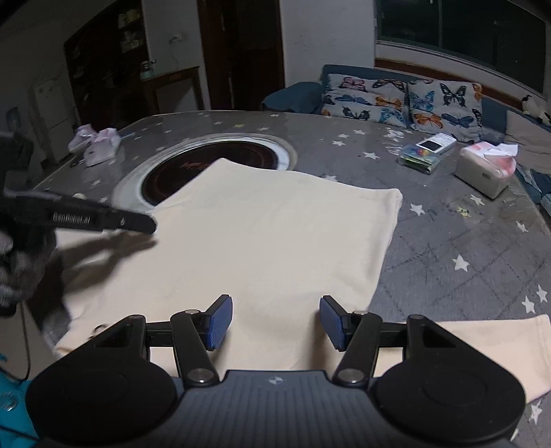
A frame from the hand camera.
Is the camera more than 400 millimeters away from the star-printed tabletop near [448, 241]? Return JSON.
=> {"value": false}
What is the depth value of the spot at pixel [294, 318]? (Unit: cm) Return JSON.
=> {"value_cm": 18.0}
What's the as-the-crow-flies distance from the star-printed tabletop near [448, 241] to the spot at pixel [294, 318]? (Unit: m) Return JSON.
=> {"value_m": 0.199}
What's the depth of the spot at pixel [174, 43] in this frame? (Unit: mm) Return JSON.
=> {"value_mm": 2024}
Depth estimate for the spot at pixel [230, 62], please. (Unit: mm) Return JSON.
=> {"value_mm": 2342}
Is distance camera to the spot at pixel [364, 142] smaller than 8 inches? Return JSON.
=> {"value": false}
